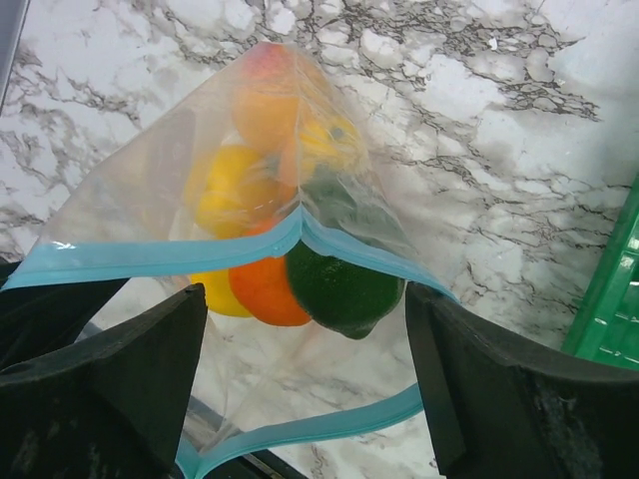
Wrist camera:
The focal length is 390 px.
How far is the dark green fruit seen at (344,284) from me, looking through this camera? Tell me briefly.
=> 0.195 m from the camera.
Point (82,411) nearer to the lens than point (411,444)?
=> Yes.
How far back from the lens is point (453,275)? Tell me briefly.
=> Around 0.308 m.
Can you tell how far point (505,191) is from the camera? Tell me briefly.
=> Estimated at 0.292 m.
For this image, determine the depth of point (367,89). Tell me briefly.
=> Looks like 0.317 m.
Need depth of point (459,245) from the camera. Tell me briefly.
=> Depth: 0.305 m.
